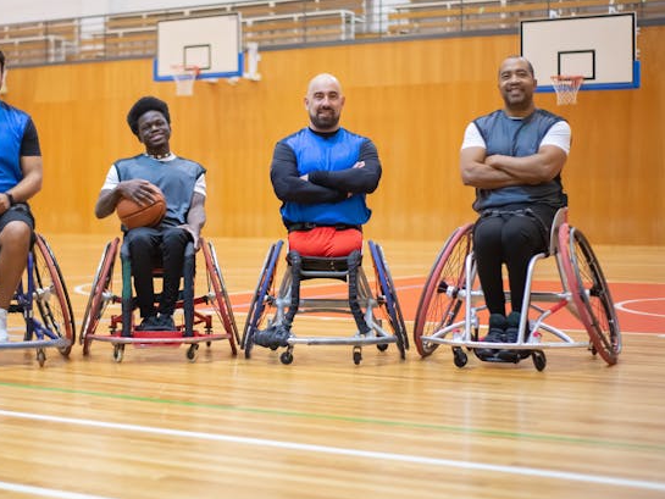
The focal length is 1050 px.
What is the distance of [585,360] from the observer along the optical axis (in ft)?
14.0

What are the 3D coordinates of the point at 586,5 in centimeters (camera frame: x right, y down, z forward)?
(296, -285, 1248)

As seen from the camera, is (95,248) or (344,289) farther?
(95,248)

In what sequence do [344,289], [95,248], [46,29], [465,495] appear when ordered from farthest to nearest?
[46,29]
[95,248]
[344,289]
[465,495]

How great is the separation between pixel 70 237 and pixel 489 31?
6.35 m

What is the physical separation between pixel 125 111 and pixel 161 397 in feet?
40.1

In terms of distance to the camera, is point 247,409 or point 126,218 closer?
point 247,409

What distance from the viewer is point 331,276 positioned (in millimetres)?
4234

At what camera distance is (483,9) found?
13.2 m

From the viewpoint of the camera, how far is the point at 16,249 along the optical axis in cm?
403

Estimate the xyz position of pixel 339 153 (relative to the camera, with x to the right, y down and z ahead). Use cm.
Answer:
(3, -40, 436)

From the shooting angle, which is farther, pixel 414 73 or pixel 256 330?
pixel 414 73

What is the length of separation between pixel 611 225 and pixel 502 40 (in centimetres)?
257

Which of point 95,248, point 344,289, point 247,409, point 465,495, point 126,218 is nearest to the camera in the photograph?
point 465,495

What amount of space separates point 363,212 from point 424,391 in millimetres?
1025

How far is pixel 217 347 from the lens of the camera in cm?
475

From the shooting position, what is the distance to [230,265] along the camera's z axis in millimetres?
9522

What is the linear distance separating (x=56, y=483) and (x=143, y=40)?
13.5 meters

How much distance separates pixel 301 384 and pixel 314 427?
75cm

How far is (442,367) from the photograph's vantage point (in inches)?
161

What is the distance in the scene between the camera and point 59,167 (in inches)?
609

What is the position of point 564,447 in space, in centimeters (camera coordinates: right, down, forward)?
(59, 50, 271)

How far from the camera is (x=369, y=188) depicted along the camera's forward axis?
423 centimetres
